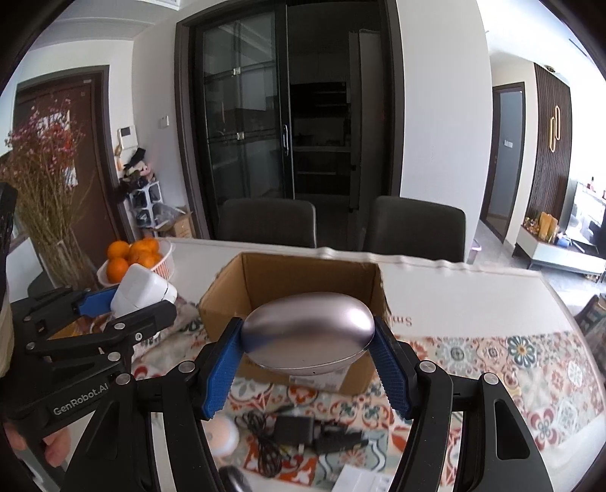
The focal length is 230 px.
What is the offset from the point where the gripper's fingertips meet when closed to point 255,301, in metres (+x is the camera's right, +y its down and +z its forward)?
(-0.101, 0.045, 0.320)

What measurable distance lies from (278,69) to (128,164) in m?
1.465

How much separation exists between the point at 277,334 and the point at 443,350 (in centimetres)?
41.0

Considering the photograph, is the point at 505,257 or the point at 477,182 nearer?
the point at 477,182

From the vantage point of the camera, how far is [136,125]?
1404 millimetres

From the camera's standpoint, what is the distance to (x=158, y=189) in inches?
65.13

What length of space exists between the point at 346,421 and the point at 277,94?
1.671 m

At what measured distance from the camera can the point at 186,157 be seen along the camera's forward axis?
1.502 m

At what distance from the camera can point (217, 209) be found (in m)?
1.818

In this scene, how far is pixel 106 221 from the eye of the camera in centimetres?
152.1

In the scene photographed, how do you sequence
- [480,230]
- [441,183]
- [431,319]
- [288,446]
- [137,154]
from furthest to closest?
[480,230] > [137,154] > [441,183] > [431,319] > [288,446]

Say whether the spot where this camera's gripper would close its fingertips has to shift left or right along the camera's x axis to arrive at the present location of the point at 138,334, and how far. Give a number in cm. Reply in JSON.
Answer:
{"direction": "left", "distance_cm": 9.4}

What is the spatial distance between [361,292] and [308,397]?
0.192 m

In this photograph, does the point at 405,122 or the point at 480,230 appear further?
the point at 480,230

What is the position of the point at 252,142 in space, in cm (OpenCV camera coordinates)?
(-38.0, -83.6, 147.0)

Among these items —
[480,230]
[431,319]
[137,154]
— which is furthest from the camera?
[480,230]

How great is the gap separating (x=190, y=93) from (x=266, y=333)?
198.5 centimetres

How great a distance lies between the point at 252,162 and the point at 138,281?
1.620m

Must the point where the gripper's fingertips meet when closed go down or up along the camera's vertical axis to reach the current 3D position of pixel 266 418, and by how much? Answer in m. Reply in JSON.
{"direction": "down", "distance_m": 0.197}

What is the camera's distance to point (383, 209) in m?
0.802

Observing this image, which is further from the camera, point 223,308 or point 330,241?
point 330,241

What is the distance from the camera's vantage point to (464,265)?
0.596 meters

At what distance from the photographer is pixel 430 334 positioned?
40.3 centimetres

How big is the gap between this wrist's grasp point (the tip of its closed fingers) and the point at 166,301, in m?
0.094

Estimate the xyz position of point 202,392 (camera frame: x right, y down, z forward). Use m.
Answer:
(-0.034, 0.043, 0.063)

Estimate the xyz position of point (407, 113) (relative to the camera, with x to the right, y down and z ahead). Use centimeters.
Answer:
(58.6, -84.9, 105.9)

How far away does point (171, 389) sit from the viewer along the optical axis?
0.190ft
